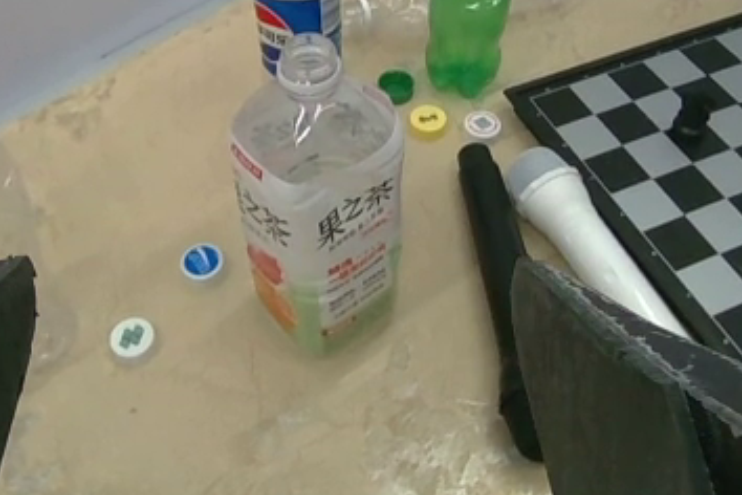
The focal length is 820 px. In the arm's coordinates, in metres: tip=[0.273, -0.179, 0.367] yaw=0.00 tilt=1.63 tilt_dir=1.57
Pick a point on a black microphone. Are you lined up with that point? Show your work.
Black microphone: at (499, 246)
Going straight down, the gripper lands: below the image
Error right in the image ≈ 0.112 m
Error up in the image ≈ 0.243 m
Image right, in the arm's axes = (cos(yaw), sin(yaw)) = (cos(0.00), sin(0.00)) = (1.000, 0.000)
Image up, in the arm's axes = (-sin(yaw), cos(yaw)) = (0.000, 1.000)
Move = error right × image right + error up × image up = 0.112 × (1.000, 0.000) + 0.243 × (0.000, 1.000) = (0.112, 0.243) m
New position = tip + move = (0.273, -0.179) + (0.112, 0.243) = (0.385, 0.064) m
Length of the move = √(0.112² + 0.243²) = 0.268 m
Lined up (within 0.02 m)? 0.268 ≥ 0.02, so no
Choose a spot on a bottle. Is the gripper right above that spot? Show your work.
Bottle: at (317, 137)
Going straight down, the gripper lands: below the image
Error right in the image ≈ 0.001 m
Error up in the image ≈ 0.201 m
Image right, in the arm's axes = (cos(yaw), sin(yaw)) = (cos(0.00), sin(0.00)) = (1.000, 0.000)
Image up, in the arm's axes = (-sin(yaw), cos(yaw)) = (0.000, 1.000)
Move = error right × image right + error up × image up = 0.001 × (1.000, 0.000) + 0.201 × (0.000, 1.000) = (0.001, 0.201) m
New position = tip + move = (0.273, -0.179) + (0.001, 0.201) = (0.274, 0.022) m
Length of the move = √(0.001² + 0.201²) = 0.201 m
Lined up (within 0.02 m)? 0.201 ≥ 0.02, so no
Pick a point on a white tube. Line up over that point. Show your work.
White tube: at (550, 198)
Going straight down, the gripper lands: below the image
Error right in the image ≈ 0.151 m
Error up in the image ≈ 0.276 m
Image right, in the arm's axes = (cos(yaw), sin(yaw)) = (cos(0.00), sin(0.00)) = (1.000, 0.000)
Image up, in the arm's axes = (-sin(yaw), cos(yaw)) = (0.000, 1.000)
Move = error right × image right + error up × image up = 0.151 × (1.000, 0.000) + 0.276 × (0.000, 1.000) = (0.151, 0.276) m
New position = tip + move = (0.273, -0.179) + (0.151, 0.276) = (0.424, 0.097) m
Length of the move = √(0.151² + 0.276²) = 0.315 m
Lined up to begin with (within 0.02 m)? 0.315 ≥ 0.02, so no
